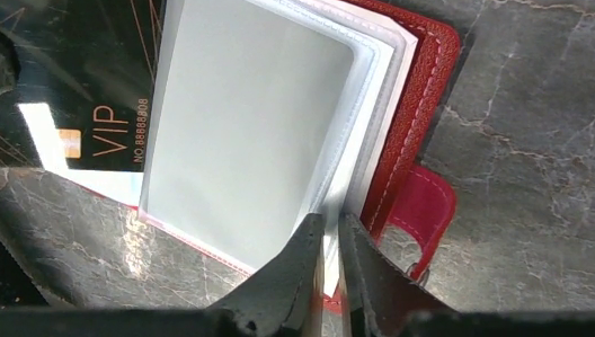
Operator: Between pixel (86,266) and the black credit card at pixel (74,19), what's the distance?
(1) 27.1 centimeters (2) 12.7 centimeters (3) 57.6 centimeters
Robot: 2
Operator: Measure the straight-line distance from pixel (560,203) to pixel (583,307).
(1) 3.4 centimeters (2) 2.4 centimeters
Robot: 1
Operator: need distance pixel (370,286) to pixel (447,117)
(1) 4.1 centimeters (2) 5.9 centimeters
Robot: 2
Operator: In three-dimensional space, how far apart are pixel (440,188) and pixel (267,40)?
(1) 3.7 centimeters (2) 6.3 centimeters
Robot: 2
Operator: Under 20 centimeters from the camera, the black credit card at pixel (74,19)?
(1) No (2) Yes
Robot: 2
